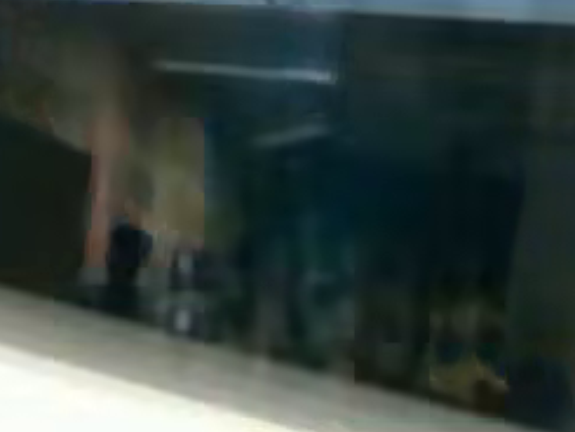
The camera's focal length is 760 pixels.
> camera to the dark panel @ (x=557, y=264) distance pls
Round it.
28 inches
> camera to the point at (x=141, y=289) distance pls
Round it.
32 inches
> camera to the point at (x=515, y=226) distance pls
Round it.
28 inches
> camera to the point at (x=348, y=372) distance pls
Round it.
29 inches
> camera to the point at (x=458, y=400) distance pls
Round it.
28 inches
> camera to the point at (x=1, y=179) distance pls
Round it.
34 inches
